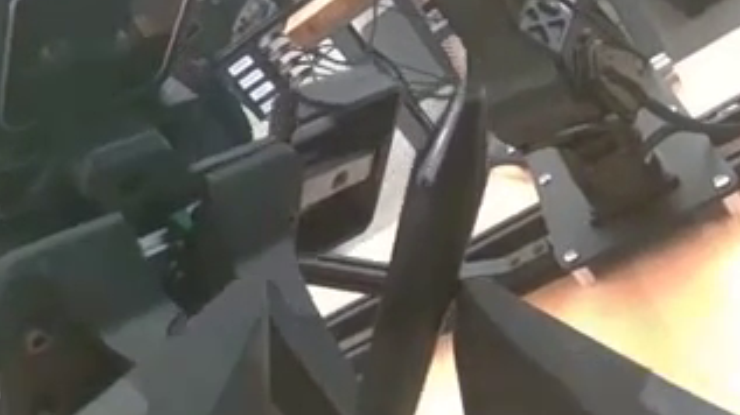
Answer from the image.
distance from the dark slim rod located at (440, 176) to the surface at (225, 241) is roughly 8.0 cm
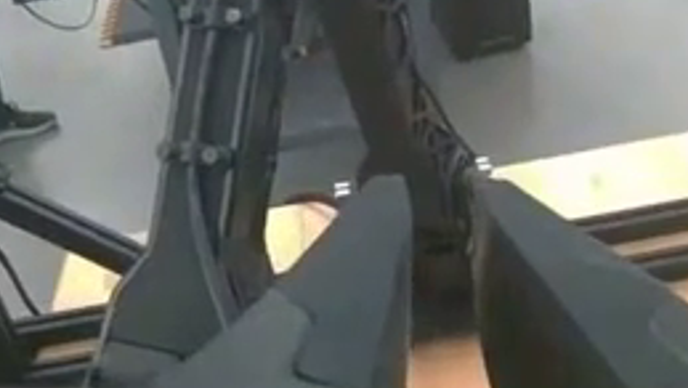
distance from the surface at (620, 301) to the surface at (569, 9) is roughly 305.6 cm
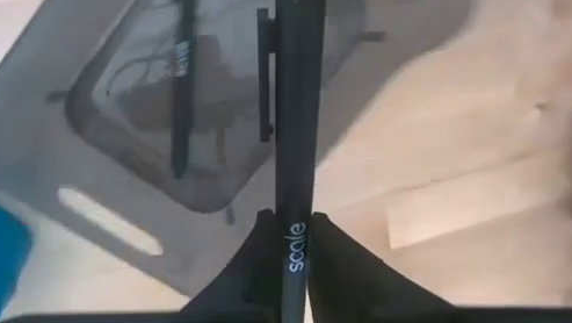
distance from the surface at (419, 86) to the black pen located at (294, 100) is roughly 20.9 cm
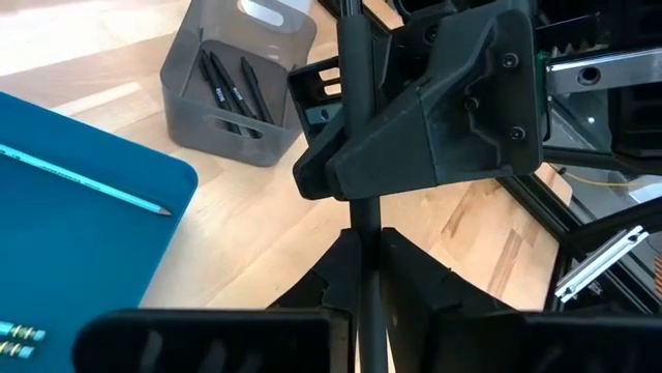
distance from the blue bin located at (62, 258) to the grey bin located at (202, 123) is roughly 15.9 cm
